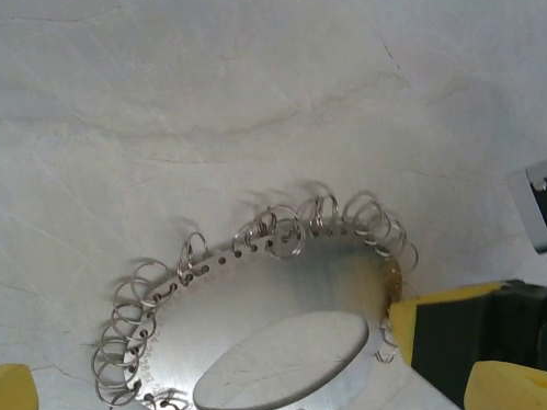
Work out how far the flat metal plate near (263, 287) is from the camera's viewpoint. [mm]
I'd say 242 millimetres.

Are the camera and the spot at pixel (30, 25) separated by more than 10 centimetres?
Yes.

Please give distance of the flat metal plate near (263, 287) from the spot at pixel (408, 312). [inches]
Somewhere around 3.2 inches.

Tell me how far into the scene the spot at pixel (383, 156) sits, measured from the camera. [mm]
Looks like 274 millimetres.

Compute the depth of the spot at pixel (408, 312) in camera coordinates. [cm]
Looks like 23.7 centimetres.

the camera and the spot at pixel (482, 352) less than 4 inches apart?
No.

